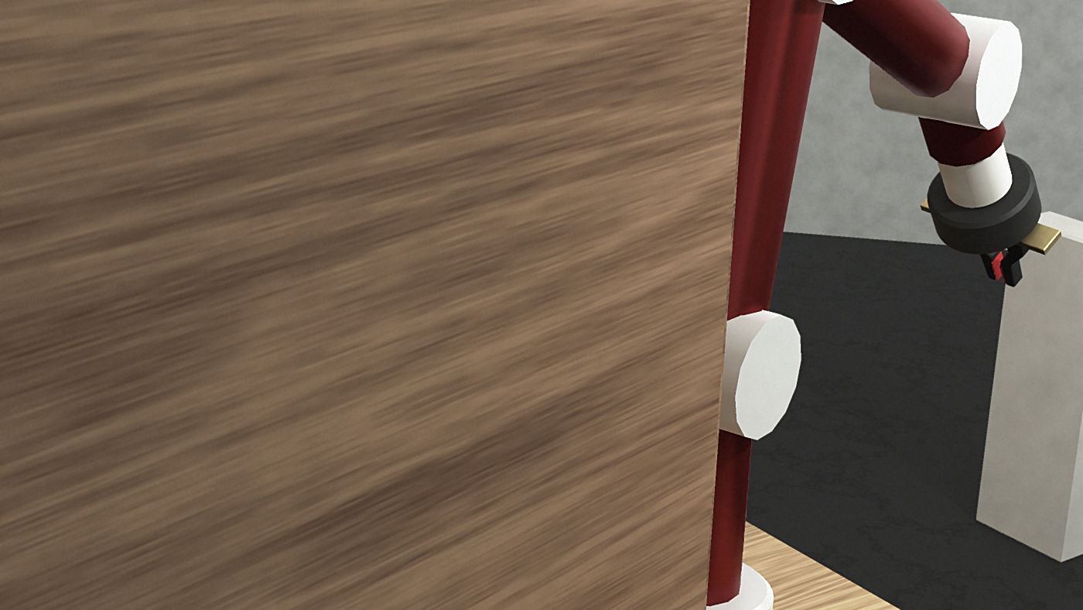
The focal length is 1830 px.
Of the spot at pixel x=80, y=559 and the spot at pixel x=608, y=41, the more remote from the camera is the spot at pixel x=608, y=41.
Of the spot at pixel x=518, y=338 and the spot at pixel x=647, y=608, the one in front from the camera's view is the spot at pixel x=518, y=338.
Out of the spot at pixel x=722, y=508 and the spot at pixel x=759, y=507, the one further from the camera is the spot at pixel x=759, y=507.
